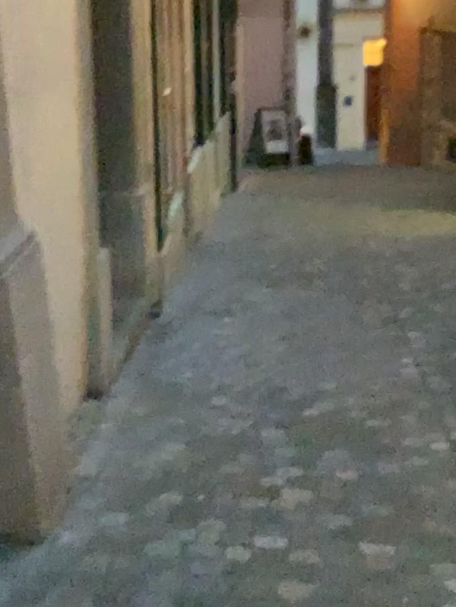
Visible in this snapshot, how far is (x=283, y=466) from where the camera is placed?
12.3 feet

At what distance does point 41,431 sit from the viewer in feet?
10.2

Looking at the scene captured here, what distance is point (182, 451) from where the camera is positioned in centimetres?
387

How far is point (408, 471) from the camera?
3.74 m

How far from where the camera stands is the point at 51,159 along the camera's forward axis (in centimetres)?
369

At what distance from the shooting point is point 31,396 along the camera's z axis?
306 cm
